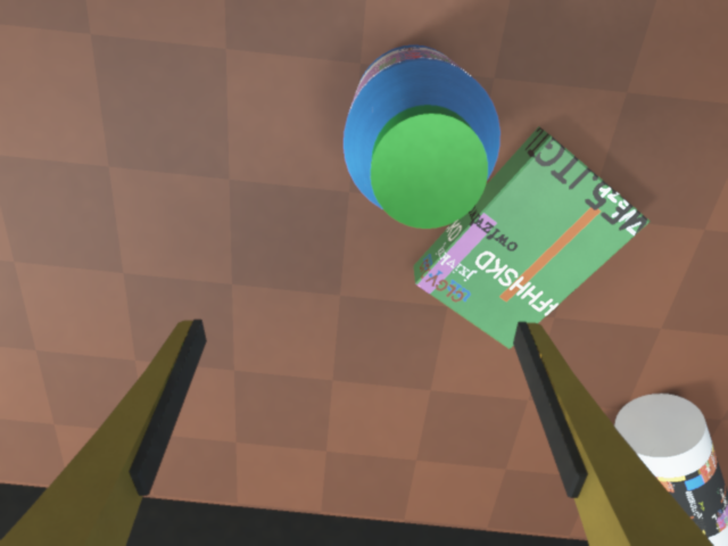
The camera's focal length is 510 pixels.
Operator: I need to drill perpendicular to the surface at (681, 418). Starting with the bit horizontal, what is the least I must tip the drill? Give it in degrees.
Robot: 0 deg
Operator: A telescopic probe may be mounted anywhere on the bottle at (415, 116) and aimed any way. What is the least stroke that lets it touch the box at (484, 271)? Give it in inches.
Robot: 1in
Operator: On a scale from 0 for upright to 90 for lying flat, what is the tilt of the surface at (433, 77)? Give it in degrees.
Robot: 29 deg
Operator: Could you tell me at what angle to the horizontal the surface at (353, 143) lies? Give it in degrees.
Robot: 61 deg
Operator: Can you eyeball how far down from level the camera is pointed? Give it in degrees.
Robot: 62 deg
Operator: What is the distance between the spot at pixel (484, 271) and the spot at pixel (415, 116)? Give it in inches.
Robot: 5in
